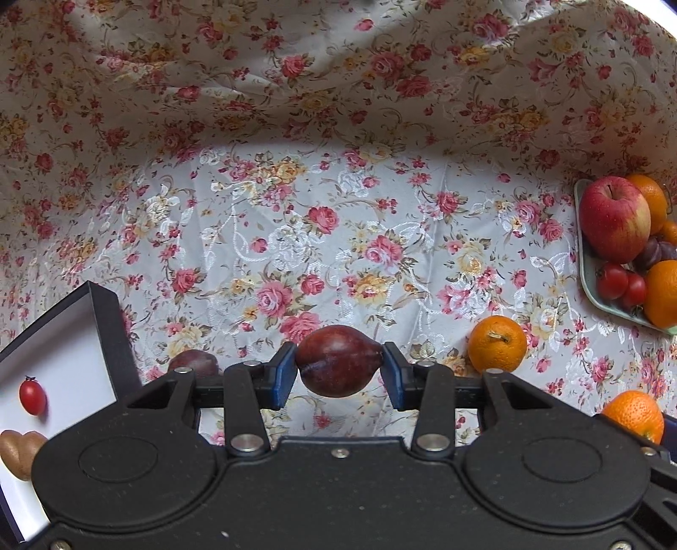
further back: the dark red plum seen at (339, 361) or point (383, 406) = point (383, 406)
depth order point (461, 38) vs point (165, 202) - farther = point (165, 202)
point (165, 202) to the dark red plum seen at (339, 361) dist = 9.5 in
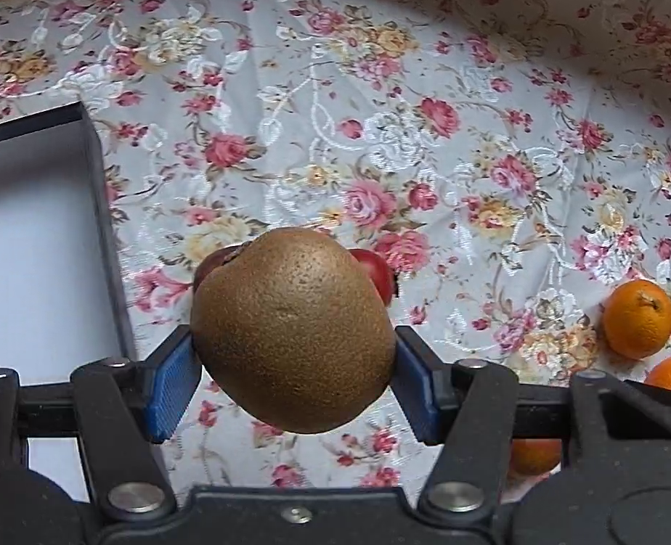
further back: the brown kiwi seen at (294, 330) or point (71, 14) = point (71, 14)
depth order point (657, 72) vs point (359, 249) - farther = point (657, 72)
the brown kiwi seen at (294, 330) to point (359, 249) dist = 5.9 in
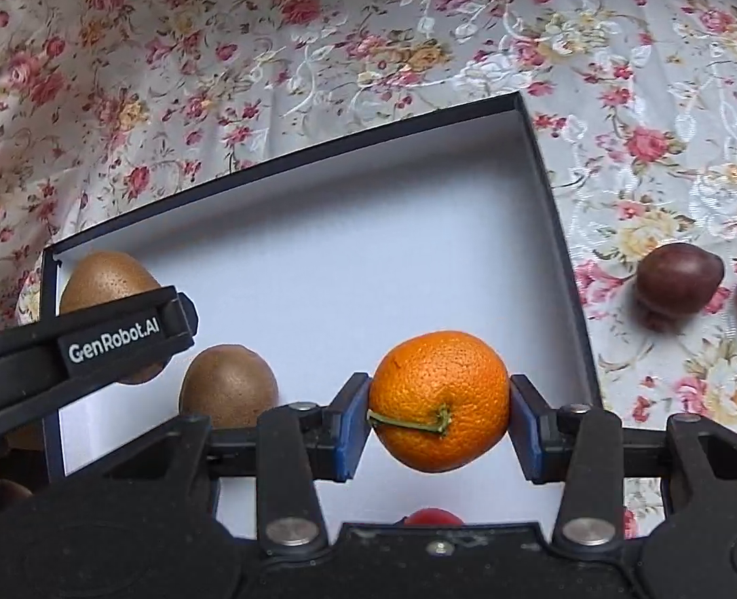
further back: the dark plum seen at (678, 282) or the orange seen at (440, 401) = the dark plum
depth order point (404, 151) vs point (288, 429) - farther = point (404, 151)
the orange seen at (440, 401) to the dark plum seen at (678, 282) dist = 5.3 in
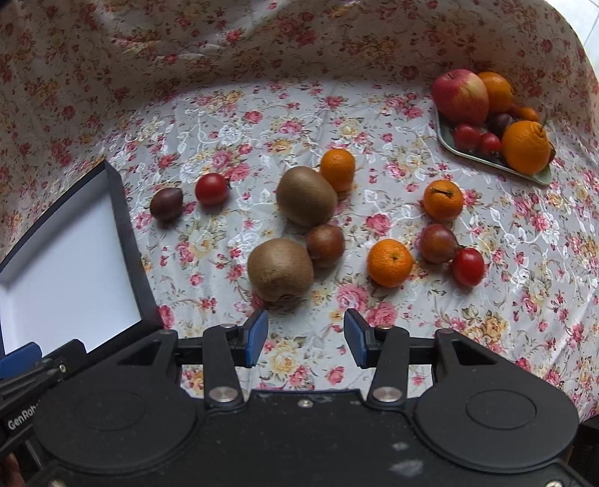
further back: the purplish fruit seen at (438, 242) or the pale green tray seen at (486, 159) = the pale green tray
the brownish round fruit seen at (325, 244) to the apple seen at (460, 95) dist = 9.3 in
